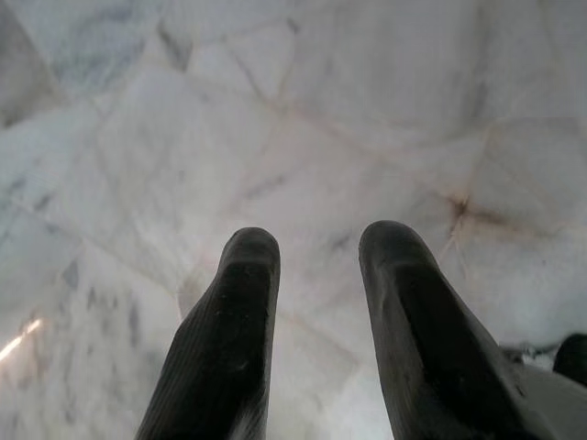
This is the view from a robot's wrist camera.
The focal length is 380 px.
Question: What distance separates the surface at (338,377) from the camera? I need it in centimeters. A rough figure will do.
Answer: 65 cm.

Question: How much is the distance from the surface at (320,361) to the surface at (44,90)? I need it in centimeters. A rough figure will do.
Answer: Somewhere around 84 cm.

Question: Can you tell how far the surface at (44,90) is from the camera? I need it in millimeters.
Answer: Around 834 mm.

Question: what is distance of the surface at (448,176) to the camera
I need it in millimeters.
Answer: Around 659 mm.

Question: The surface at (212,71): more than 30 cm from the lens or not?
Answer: yep

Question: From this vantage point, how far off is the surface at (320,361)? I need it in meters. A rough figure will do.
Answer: Roughly 0.65 m.

